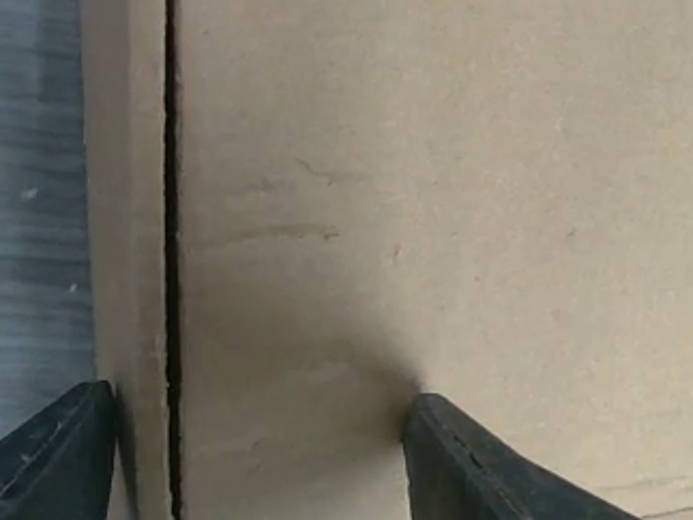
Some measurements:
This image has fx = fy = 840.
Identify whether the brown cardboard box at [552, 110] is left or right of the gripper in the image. Right
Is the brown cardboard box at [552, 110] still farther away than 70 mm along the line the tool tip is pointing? No
